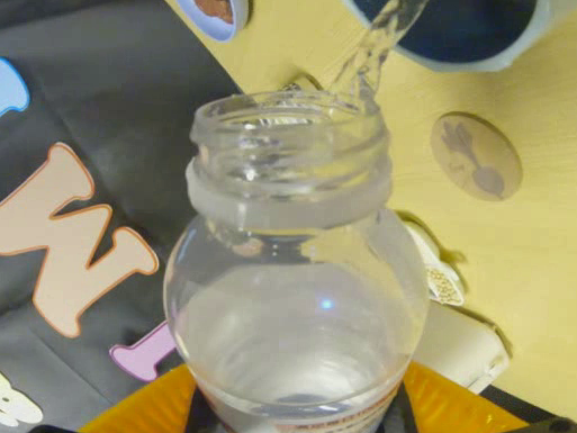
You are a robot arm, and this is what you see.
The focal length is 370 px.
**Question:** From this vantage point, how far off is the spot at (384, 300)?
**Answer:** 8.0 cm

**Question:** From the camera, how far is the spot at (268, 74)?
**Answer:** 48.1 cm

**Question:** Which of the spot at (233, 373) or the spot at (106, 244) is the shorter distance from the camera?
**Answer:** the spot at (233, 373)

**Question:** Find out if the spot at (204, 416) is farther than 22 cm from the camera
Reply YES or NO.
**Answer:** NO

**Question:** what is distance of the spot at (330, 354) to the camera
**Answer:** 7.7 cm

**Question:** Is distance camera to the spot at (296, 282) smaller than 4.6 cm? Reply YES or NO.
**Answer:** NO

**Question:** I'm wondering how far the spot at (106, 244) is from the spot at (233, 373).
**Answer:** 68.9 cm

